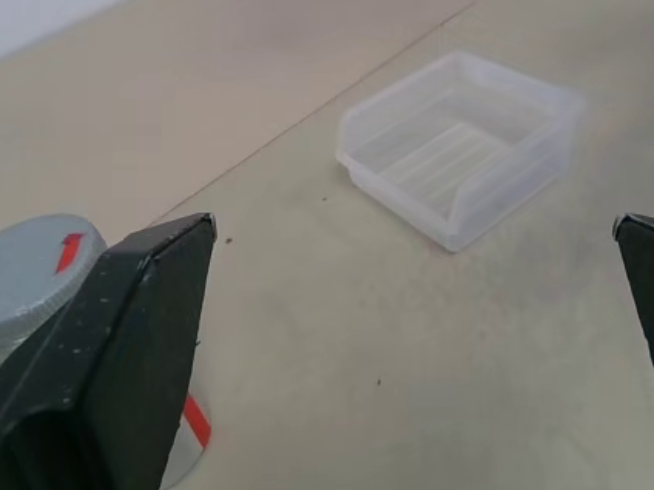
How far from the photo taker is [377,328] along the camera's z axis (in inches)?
11.10

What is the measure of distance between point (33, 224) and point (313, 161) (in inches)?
8.52

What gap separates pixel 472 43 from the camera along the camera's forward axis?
44.9 cm

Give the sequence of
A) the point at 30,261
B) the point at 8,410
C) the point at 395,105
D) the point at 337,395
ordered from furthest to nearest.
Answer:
the point at 395,105, the point at 337,395, the point at 30,261, the point at 8,410

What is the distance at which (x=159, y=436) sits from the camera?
3.10 inches

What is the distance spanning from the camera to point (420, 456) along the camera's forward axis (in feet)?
0.771

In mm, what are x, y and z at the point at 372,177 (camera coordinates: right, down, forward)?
(25, -37, 335)

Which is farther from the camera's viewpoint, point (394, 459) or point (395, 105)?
point (395, 105)

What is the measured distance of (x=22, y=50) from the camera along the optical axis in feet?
2.033

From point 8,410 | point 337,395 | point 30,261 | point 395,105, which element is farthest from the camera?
point 395,105

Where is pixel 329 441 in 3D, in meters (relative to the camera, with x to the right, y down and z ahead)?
(0.001, 0.078, 0.249)

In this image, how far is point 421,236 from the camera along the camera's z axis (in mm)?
319

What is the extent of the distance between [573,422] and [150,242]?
199 millimetres

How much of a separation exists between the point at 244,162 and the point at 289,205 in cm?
6.0

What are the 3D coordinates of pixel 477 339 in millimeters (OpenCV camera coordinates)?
(66, 41, 266)

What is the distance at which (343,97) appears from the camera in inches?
16.67

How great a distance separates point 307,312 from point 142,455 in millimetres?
224

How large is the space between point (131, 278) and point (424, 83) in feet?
1.086

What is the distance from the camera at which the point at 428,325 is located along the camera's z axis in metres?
0.277

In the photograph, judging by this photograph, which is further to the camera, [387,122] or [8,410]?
[387,122]

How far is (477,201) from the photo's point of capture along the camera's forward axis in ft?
0.983

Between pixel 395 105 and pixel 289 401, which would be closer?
pixel 289 401

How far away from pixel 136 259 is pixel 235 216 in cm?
28.5
